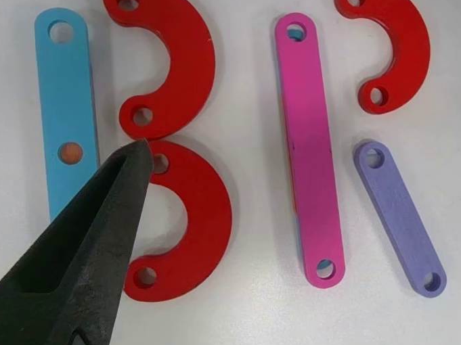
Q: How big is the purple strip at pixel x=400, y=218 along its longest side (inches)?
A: roughly 3.5 inches
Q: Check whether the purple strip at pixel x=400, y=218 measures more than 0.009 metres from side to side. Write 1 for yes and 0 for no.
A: 1
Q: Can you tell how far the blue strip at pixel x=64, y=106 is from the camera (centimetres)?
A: roughly 18.0 centimetres
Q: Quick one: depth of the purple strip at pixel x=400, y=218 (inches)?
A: roughly 8.7 inches
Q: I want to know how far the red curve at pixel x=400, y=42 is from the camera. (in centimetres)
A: roughly 22.3 centimetres
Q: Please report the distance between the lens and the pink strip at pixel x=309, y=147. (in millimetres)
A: roughly 210 millimetres
